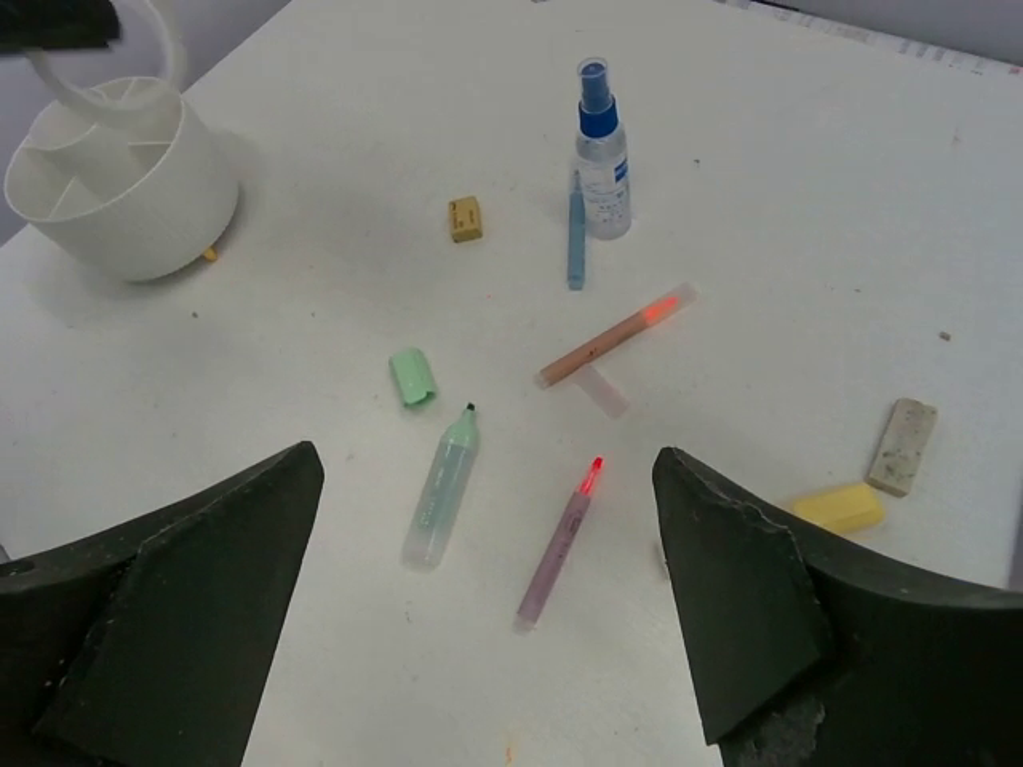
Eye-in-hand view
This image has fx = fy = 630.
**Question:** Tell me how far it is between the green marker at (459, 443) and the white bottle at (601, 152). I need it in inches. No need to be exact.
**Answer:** The distance is about 8 in.

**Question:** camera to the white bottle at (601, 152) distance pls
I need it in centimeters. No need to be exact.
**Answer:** Approximately 38 cm.

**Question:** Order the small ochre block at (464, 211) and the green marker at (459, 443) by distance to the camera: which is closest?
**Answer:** The green marker, I think.

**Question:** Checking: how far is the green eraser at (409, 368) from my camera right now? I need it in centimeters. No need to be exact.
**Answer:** The depth is 42 cm.

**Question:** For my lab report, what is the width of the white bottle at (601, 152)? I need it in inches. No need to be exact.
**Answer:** Maybe 1 in.

